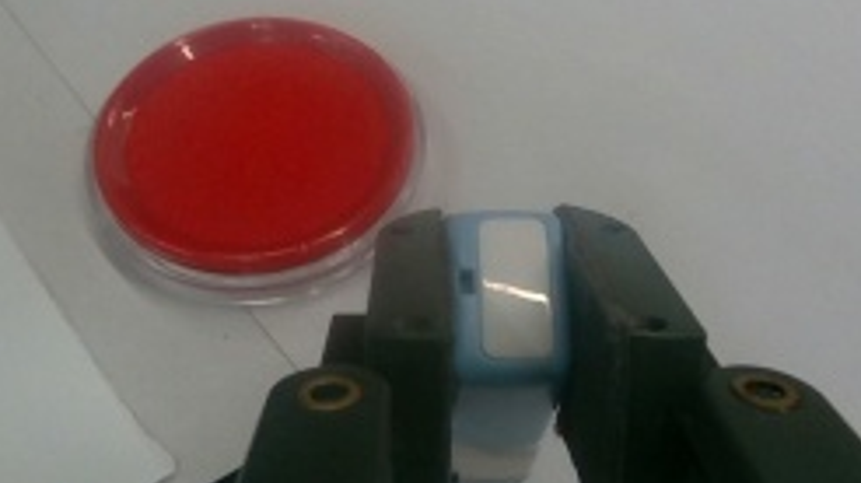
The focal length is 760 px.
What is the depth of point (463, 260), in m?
0.094
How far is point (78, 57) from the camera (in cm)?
21.1
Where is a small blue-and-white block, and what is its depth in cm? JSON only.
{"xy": [505, 288], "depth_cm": 9.2}
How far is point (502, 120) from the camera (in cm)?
20.4
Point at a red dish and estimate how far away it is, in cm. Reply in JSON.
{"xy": [257, 152], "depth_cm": 18.0}
